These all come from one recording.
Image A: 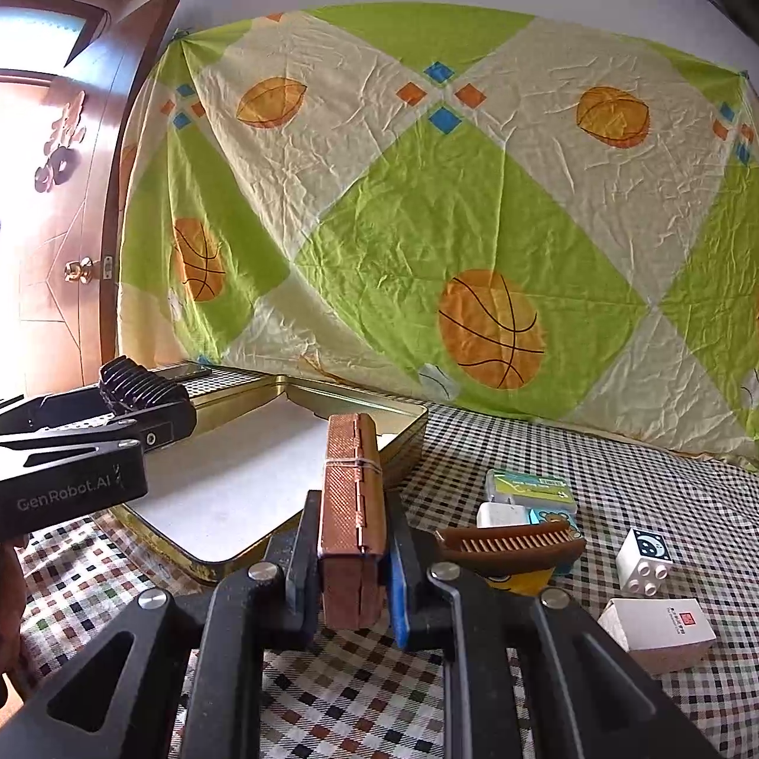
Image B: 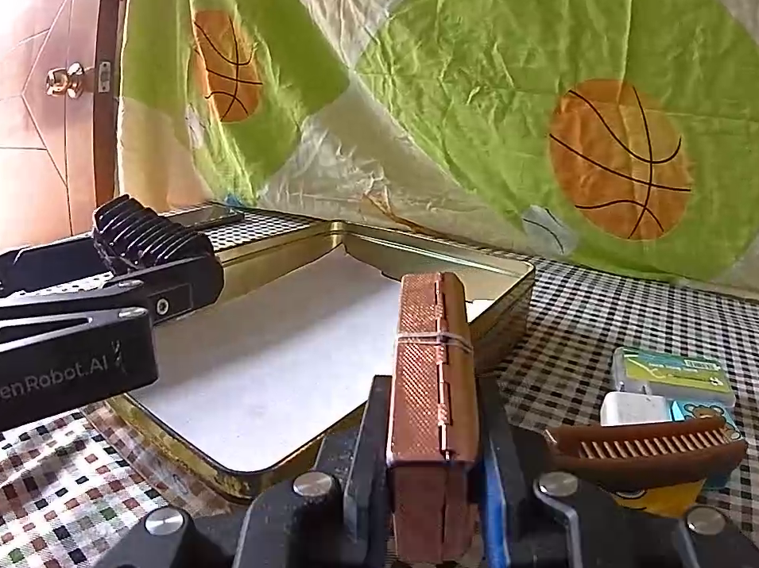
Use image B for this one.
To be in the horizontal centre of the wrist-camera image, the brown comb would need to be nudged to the left.
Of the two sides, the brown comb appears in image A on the right.
